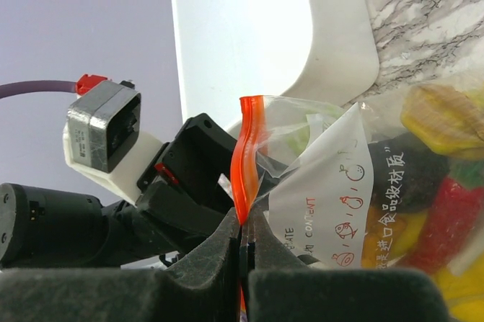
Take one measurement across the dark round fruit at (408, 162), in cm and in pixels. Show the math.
True span ≈ 4.9 cm
Endpoints: (407, 132), (412, 212)
Span in the image = √((412 - 407)² + (212 - 132)²) = 80 px
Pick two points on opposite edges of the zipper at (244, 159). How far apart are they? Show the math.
True span ≈ 1.2 cm
Endpoints: (231, 157), (255, 161)
Span in the image = √((255 - 231)² + (161 - 157)²) = 24 px
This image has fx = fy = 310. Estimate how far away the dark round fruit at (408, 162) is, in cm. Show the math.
Depth = focal length × true span / span in the image = 310 × 4.9 / 80 = 19.0 cm
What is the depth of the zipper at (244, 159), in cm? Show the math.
Depth = focal length × true span / span in the image = 310 × 1.2 / 24 = 15.5 cm
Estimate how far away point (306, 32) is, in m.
0.265
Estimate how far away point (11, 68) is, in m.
0.669
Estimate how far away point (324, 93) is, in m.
0.343
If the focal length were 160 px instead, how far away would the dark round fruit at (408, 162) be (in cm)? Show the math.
Depth = focal length × true span / span in the image = 160 × 4.9 / 80 = 9.8 cm
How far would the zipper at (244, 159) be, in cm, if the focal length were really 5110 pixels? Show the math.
Depth = focal length × true span / span in the image = 5110 × 1.2 / 24 = 255.5 cm
